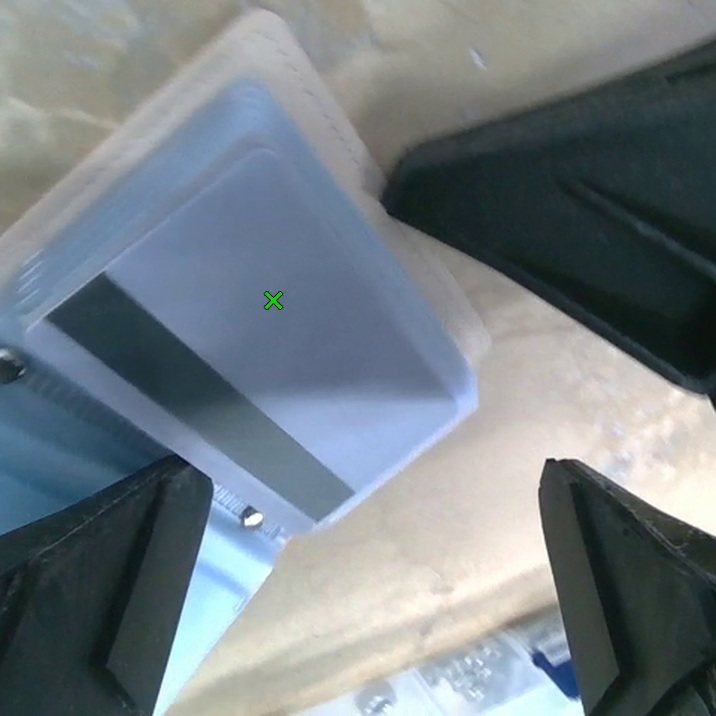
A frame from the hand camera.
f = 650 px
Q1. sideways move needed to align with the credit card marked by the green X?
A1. 1.8 centimeters left

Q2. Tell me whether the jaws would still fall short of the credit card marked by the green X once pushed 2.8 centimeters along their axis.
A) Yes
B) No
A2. B) No

